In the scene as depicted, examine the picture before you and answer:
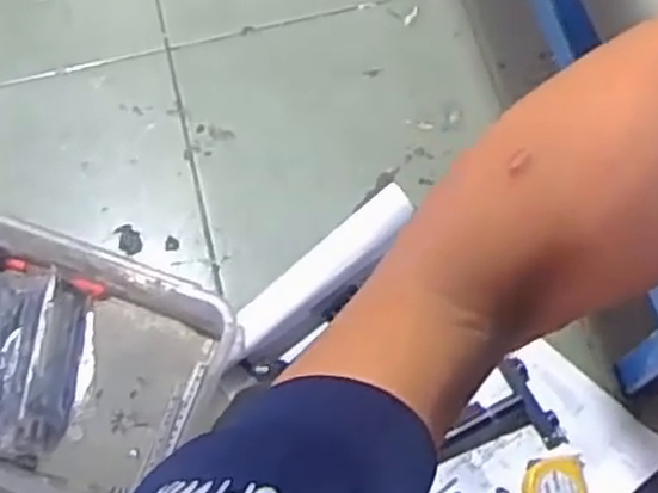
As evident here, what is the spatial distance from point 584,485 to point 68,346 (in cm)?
55.3

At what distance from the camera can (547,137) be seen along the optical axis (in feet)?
0.885

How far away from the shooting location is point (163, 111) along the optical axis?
1.124m

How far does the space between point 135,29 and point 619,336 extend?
0.701 metres

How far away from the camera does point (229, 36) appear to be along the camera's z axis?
118.4 cm

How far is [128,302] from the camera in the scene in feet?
3.225

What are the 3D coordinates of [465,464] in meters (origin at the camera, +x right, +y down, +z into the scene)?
(0.141, 0.227, 0.949)

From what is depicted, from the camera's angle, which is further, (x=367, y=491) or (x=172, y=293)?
(x=172, y=293)

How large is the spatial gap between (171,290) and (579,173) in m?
0.759

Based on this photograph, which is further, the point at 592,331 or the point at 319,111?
the point at 319,111

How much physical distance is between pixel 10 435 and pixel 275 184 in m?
0.419

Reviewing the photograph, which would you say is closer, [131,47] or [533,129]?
[533,129]

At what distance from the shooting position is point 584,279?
286 mm

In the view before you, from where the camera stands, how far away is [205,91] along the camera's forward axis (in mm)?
1144

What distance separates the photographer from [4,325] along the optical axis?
0.927m

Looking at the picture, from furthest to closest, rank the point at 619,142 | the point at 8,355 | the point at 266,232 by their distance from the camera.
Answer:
the point at 266,232, the point at 8,355, the point at 619,142

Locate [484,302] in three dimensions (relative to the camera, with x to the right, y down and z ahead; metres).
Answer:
(0.049, 0.018, 0.292)

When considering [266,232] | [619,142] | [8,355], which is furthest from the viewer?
[266,232]

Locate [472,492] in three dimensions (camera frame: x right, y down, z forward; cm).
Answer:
(14.6, 25.2, 93.6)

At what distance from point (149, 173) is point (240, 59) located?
0.672 ft

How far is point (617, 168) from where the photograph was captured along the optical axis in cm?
25.4

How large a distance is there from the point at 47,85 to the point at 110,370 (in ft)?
1.285

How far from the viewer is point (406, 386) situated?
0.292 meters
